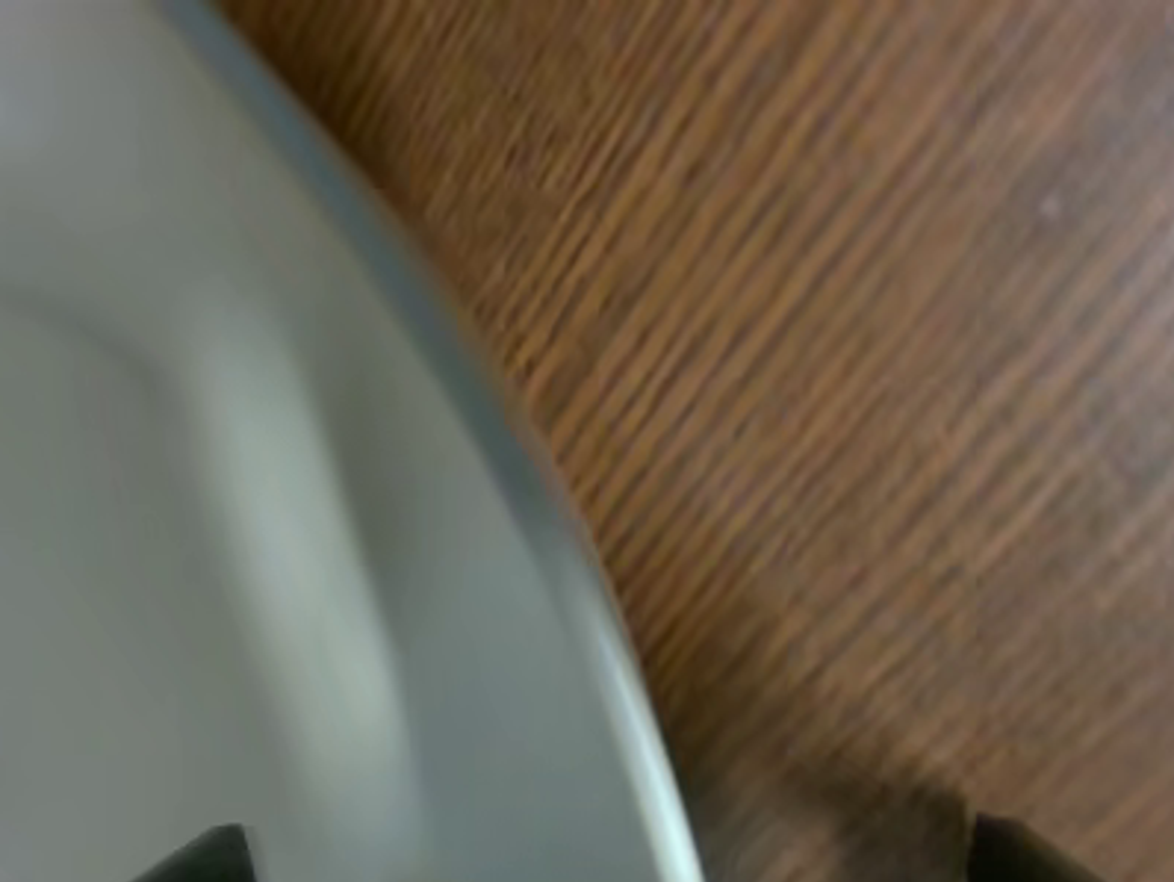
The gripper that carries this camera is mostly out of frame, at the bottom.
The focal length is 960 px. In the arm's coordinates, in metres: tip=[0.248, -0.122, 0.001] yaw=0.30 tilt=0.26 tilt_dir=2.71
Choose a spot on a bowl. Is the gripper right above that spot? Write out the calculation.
Bowl: at (13, 532)
Where the gripper would land: (608, 820)
Offset right in the image ≈ -0.069 m
Offset up in the image ≈ 0.029 m
Image right, in the arm's axes = (cos(yaw), sin(yaw)) = (cos(0.30), sin(0.30)) = (0.955, 0.296)
Image up, in the arm's axes = (-sin(yaw), cos(yaw)) = (-0.296, 0.955)
Move = offset right × image right + offset up × image up = -0.069 × (0.955, 0.296) + 0.029 × (-0.296, 0.955) = (-0.074, 0.007) m
Target = tip + move = (0.248, -0.122) + (-0.074, 0.007) = (0.174, -0.115) m
Length of the move = √((-0.074)² + 0.007²) = 0.074 m
Lined up (within 0.02 m)? 0.074 ≥ 0.02, so no
